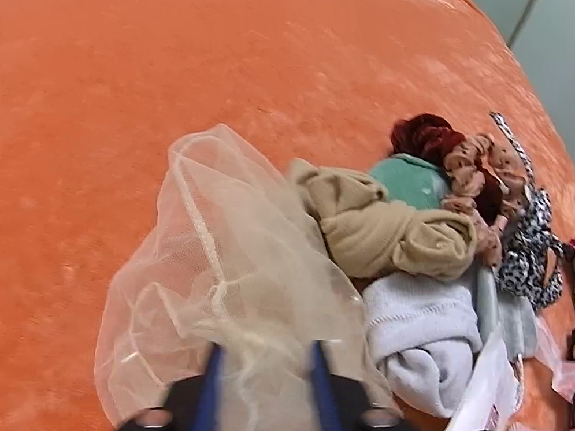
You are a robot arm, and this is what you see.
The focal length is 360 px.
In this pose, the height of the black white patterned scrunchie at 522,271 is 5 centimeters.
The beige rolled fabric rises 6 centimeters from the bed.
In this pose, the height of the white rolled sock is 4 centimeters.
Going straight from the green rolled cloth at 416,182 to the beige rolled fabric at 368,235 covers 6 centimeters.
